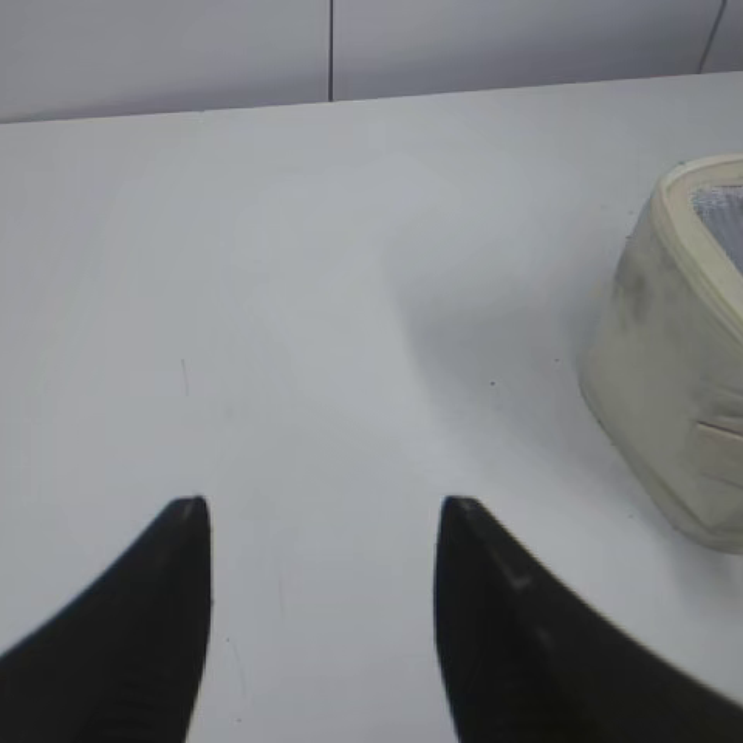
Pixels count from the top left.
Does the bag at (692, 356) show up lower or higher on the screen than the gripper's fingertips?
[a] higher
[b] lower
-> a
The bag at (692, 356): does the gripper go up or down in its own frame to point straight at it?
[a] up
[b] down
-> b
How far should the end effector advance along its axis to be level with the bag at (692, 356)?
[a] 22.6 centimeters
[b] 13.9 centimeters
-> a
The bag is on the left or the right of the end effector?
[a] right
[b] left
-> a
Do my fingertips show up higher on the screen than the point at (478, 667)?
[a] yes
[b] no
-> a
